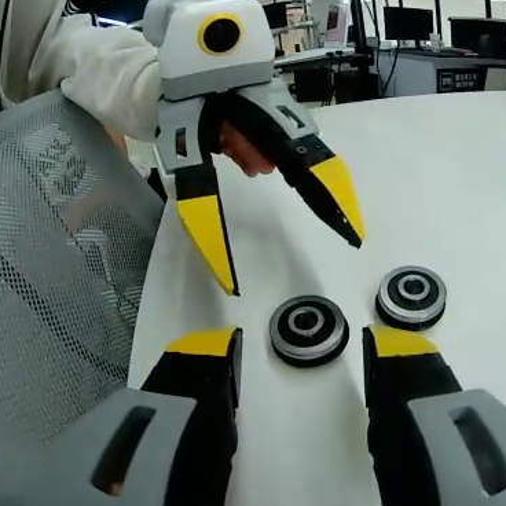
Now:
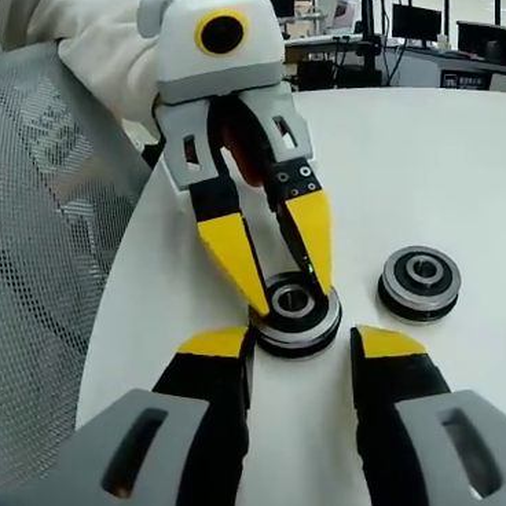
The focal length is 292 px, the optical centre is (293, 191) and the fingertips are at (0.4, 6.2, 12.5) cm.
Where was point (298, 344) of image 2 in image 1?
[311, 355]
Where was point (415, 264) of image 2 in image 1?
[406, 283]
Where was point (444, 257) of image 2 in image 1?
[432, 274]
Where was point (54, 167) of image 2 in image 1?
[64, 196]
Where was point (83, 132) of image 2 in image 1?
[90, 164]
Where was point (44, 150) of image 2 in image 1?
[53, 181]
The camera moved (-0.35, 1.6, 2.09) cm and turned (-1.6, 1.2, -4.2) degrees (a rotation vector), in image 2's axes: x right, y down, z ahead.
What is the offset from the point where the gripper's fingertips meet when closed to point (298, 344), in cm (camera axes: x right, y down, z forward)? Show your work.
In image 1: (311, 355)
Lens distortion: too large to triangulate
Depth ≈ 10.8 cm
Right of the camera ≈ 0.2 cm
Down from the camera ≈ 6.3 cm
Offset = (right, down, depth) - fingertips = (0.2, 6.3, 10.8) - (0.4, 6.2, 12.5) = (-0.2, 0.1, -1.7) cm
If I closed now, would that point be between the fingertips? yes
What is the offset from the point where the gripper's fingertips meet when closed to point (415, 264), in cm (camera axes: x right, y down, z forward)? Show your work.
In image 1: (406, 283)
Lens distortion: noticeable, but triangulation still works here
Corrected for the turn = (406, 283) rotated by (1.6, -1.2, 4.2) degrees = (391, 281)
Shift in x = 391 - 415 = -24 px
Pixels from centre = 391 - 293 = 98 px
Depth = (focal length × move right - pixels from centre × move ahead) / shift = (292 × (-0.35) - 98 × 2.09) / (-24) = (-102.2 - 204.82) / (-24) = -307.02 / (-24) = 12.8 cm
Right of the camera ≈ 5.8 cm
Down from the camera ≈ 3.5 cm
Offset = (right, down, depth) - fingertips = (5.8, 3.5, 12.8) - (0.4, 6.2, 12.5) = (5.4, -2.7, 0.3) cm
If I closed now, would that point be between the fingertips? no
